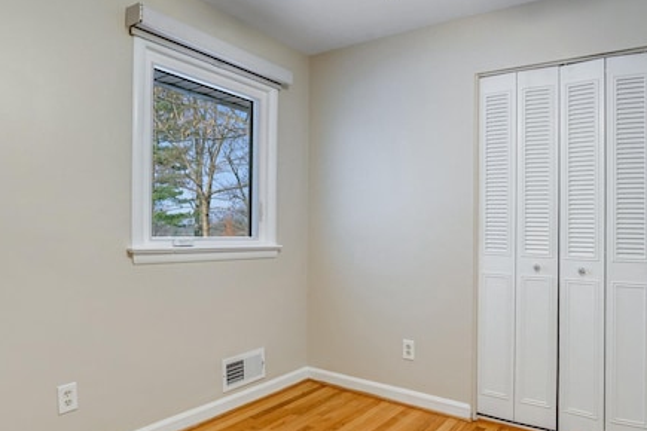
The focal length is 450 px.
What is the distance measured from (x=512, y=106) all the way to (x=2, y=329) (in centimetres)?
274

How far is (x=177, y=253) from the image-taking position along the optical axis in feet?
8.30

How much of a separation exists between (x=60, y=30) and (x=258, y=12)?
1.13 metres

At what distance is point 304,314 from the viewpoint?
341 cm

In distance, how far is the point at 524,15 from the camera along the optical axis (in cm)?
258

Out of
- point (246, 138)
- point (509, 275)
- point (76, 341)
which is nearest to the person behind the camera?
point (76, 341)

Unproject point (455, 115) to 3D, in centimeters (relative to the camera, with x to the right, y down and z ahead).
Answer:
(83, -62, 279)

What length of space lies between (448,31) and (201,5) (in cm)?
149

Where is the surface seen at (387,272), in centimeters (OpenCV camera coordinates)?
(44, 39, 305)

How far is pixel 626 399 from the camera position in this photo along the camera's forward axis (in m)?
2.19

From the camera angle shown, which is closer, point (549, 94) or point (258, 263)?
point (549, 94)

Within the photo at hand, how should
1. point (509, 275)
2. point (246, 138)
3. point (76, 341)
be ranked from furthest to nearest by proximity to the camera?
point (246, 138) → point (509, 275) → point (76, 341)

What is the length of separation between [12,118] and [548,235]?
104 inches

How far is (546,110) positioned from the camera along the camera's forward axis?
2496 mm

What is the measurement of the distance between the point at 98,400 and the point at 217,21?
2.17 m

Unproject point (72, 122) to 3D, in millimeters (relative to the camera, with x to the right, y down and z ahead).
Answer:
(-1129, -416, 2160)

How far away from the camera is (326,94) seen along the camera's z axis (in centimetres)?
341

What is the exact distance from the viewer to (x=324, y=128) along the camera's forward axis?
11.2 ft

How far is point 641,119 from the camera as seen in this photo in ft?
7.30

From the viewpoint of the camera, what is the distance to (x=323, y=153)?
11.2 ft

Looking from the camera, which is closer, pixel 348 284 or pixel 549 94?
pixel 549 94

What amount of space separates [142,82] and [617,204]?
2530 millimetres

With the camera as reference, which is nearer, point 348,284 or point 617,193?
point 617,193
